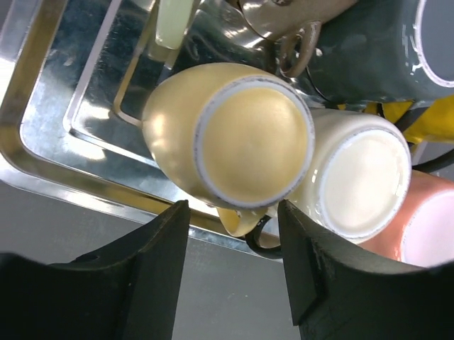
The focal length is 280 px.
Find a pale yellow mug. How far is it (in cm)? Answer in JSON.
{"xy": [241, 134], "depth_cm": 11.1}
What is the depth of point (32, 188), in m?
0.172
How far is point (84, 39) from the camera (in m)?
0.171
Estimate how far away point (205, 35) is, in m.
0.197
